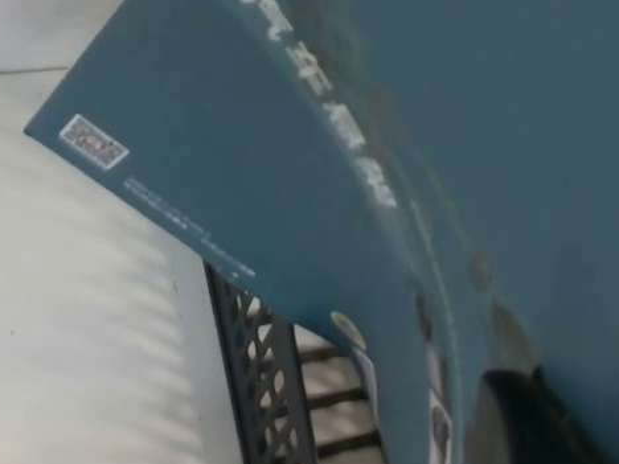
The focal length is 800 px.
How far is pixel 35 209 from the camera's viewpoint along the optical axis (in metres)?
0.416

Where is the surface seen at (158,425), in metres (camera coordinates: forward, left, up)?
(0.409, 0.078, -0.099)

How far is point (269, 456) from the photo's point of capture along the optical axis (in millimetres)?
377

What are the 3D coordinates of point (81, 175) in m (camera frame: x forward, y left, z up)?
(0.430, 0.124, 0.031)

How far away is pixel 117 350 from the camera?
411mm

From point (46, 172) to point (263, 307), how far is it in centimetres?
14.6

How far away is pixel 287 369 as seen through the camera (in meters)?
0.346

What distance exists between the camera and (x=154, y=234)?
1.424ft

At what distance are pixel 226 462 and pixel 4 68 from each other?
24.1cm

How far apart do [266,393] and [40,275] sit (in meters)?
0.132

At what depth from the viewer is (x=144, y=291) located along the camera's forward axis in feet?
1.393

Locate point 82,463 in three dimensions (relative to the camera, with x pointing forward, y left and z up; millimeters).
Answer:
(391, 111, -114)

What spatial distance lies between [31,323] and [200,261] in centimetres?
9.4

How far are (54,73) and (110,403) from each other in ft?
0.604

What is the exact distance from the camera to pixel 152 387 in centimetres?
41.2

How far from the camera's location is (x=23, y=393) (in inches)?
15.37

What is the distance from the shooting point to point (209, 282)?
17.07 inches

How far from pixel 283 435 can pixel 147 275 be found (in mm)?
121
